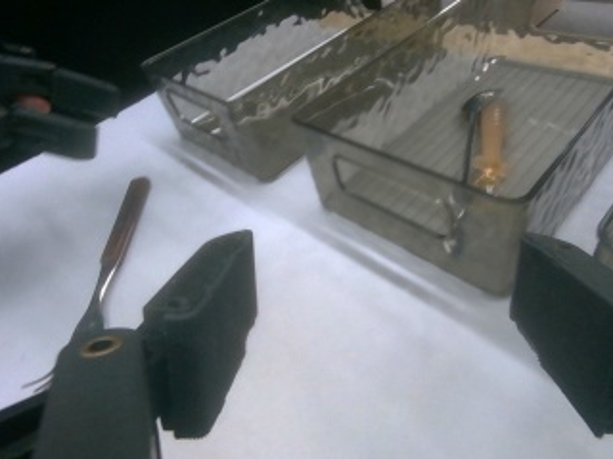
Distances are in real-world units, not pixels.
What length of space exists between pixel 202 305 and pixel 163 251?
0.267m

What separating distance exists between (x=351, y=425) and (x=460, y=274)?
0.333 feet

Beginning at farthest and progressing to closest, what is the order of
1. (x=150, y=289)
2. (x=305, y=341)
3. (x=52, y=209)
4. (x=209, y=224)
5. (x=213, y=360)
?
(x=52, y=209) > (x=209, y=224) > (x=150, y=289) > (x=305, y=341) > (x=213, y=360)

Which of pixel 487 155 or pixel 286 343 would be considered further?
pixel 487 155

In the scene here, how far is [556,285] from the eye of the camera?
0.261 feet

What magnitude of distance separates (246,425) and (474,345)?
0.407ft

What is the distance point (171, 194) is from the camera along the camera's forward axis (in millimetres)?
371

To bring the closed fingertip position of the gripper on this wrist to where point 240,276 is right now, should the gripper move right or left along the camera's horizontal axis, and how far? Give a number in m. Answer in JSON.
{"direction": "left", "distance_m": 0.033}

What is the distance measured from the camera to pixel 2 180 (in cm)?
45.6

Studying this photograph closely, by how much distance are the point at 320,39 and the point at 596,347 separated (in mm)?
510

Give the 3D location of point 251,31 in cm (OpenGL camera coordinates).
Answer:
(-5.6, 20.9, -44.5)

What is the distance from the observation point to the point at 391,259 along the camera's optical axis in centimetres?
26.2

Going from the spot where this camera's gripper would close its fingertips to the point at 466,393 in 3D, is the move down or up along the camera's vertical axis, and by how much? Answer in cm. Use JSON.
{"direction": "down", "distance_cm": 7.3}

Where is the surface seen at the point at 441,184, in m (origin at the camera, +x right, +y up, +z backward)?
(0.064, 0.021, -0.193)

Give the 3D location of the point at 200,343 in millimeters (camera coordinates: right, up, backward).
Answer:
(-17, -19, -70)

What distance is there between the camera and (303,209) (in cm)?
31.7

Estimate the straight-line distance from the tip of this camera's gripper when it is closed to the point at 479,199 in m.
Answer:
0.093

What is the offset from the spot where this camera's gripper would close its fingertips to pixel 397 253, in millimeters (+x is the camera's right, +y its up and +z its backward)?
(39, -9, -153)

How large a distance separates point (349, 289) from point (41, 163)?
1.262 ft

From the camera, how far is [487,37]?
38.2 centimetres

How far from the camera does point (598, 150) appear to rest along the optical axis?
0.759ft

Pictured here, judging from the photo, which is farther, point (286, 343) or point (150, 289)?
point (150, 289)

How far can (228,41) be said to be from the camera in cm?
43.4

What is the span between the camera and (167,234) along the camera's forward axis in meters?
0.336

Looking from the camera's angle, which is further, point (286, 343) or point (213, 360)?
point (286, 343)

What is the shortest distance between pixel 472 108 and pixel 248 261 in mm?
295

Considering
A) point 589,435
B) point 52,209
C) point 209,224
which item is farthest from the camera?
point 52,209
